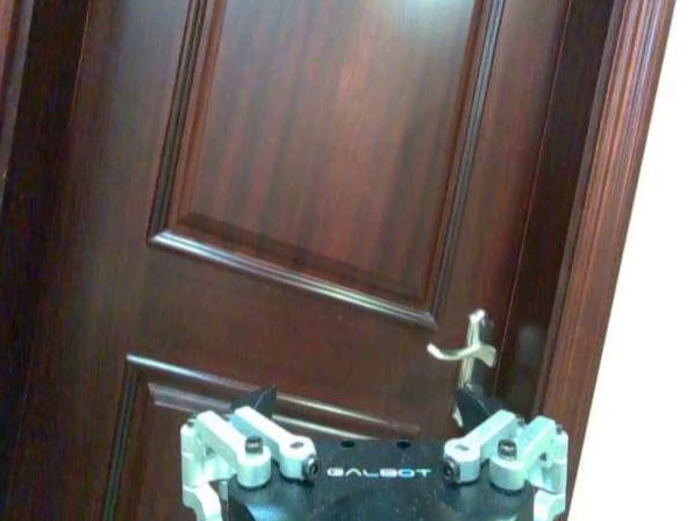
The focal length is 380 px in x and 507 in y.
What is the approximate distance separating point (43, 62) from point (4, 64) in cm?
4.4

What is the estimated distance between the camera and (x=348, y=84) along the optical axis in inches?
23.80

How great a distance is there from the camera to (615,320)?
58.9 centimetres

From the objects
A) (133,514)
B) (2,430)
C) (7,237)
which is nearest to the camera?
(7,237)

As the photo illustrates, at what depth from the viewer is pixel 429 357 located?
0.650m

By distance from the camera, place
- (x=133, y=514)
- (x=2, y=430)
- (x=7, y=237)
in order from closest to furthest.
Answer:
(x=7, y=237), (x=2, y=430), (x=133, y=514)

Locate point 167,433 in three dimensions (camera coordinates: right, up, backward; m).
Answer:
(-0.275, -0.199, -0.576)

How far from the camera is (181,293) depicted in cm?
56.9

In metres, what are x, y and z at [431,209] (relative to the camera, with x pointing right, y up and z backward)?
(0.144, 0.064, -0.639)

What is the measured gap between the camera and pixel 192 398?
580mm

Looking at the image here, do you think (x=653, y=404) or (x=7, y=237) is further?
(x=653, y=404)

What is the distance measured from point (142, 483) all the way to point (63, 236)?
0.297 m

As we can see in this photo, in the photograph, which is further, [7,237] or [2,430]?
[2,430]

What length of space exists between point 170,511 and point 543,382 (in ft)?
1.959

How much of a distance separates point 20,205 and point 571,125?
30.80 inches

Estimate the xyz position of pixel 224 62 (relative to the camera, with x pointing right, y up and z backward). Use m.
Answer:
(-0.182, 0.222, -0.568)

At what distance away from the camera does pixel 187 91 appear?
56.0cm

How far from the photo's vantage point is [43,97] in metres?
0.474

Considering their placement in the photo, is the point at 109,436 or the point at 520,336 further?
the point at 520,336

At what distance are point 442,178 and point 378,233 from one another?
5.14 inches

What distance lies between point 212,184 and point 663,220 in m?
0.706

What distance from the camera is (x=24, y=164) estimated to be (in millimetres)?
462

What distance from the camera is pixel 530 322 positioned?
610mm
